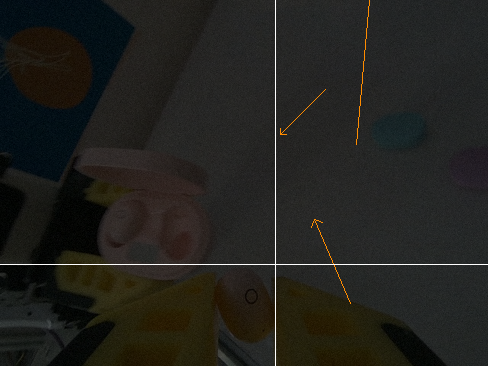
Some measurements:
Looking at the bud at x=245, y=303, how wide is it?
0.6 inches

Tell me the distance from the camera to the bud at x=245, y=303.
3.2 inches

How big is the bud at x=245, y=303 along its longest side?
0.8 inches

